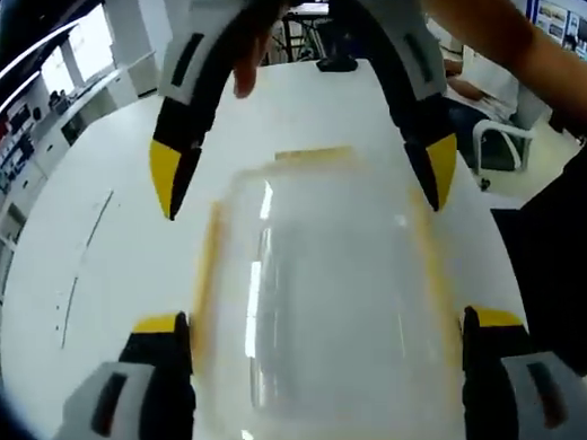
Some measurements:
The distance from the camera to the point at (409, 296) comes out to 18 centimetres.
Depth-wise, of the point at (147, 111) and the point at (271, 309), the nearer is the point at (271, 309).
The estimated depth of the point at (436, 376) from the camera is 13 centimetres.
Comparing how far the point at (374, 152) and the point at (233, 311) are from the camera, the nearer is the point at (233, 311).
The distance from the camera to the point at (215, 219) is 26 centimetres.
